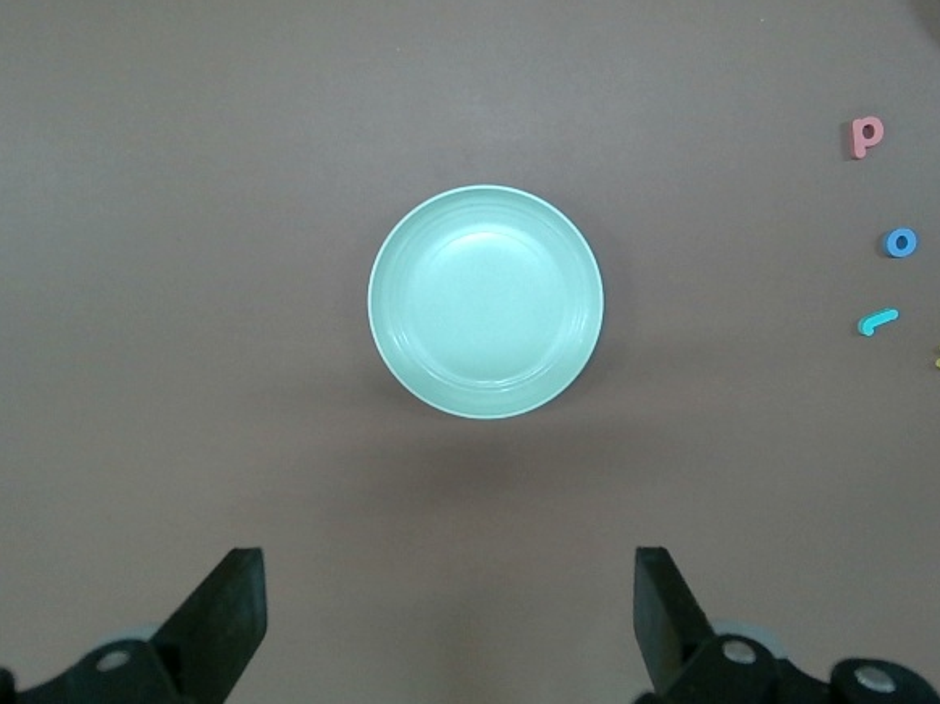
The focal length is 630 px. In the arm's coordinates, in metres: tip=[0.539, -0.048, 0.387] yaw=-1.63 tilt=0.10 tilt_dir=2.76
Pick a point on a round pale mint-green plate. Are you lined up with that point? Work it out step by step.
Round pale mint-green plate: pixel (483, 291)
Going straight down, the gripper lands at: (492, 316)
Offset right in the picture ~ -0.007 m
Offset up in the picture ~ 0.022 m
Picture right, in the arm's axes = (cos(yaw), sin(yaw)) = (cos(-1.63), sin(-1.63)) = (-0.059, -0.998)
Picture up, in the arm's axes = (-sin(yaw), cos(yaw)) = (0.998, -0.059)
Move = offset right * picture right + offset up * picture up = -0.007 * (-0.059, -0.998) + 0.022 * (0.998, -0.059) = (0.022, 0.006) m
Target = tip + move = (0.539, -0.048) + (0.022, 0.006) = (0.561, -0.042) m
Length of the move = sqrt(0.022**2 + 0.006**2) = 0.023 m
Lined up (within 0.02 m)? 0.023 >= 0.02, so no
